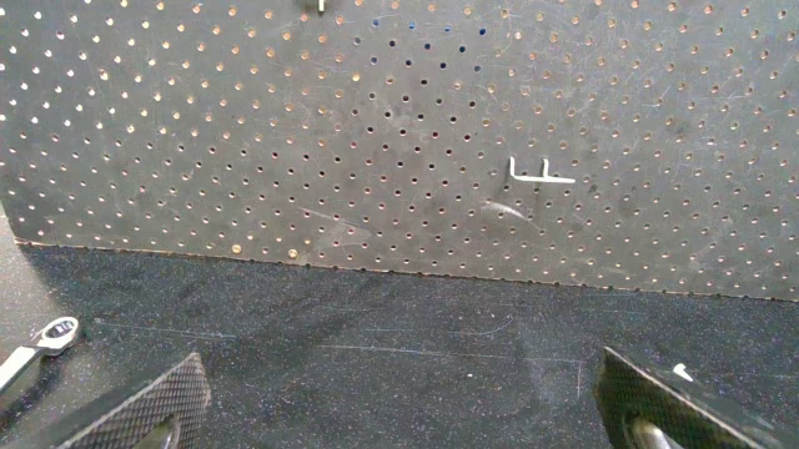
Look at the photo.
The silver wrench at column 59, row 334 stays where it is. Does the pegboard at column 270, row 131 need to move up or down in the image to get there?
down

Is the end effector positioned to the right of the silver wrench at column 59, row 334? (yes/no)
yes

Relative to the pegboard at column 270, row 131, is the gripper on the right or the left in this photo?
right

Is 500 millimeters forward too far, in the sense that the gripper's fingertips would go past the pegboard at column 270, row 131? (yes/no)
yes

